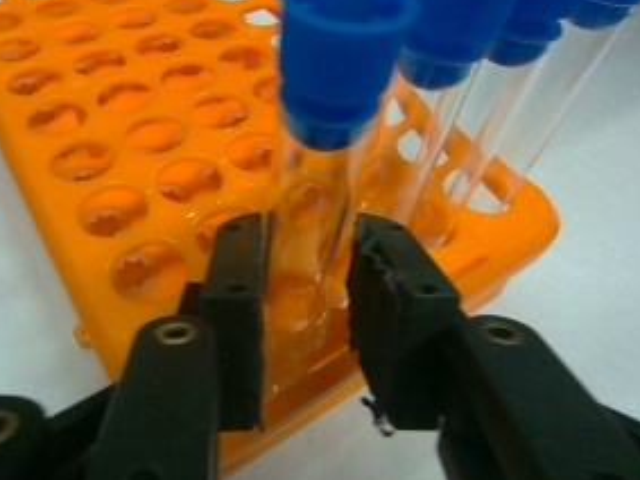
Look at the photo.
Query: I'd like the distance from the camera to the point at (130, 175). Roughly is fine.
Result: ~5 in
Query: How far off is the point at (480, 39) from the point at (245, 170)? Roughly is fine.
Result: ~3 in
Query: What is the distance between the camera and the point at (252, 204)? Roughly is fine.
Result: ~5 in
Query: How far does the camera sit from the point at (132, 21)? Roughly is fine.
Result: ~7 in
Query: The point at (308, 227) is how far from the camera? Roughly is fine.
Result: ~3 in
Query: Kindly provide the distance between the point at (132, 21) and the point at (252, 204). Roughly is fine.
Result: ~4 in
